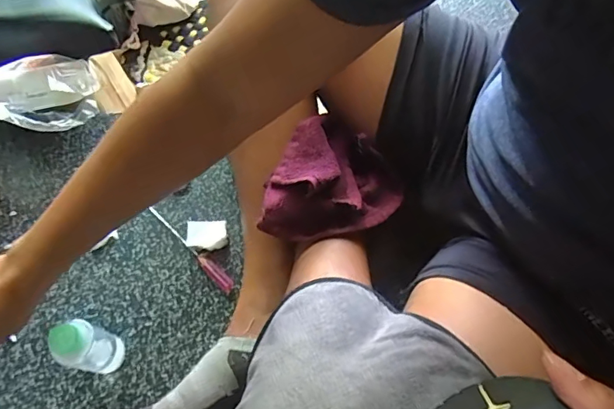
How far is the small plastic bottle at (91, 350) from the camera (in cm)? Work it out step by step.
Opposite edges: (47, 338), (125, 354)
True size ≈ 8.5 cm
Size in the image = √((125 − 47)² + (354 − 338)²) = 80 px
Focal length ≈ 470 px
Distance = focal length × true size ÷ size in the image = 470 × 8.5 ÷ 80 = 49.9 cm
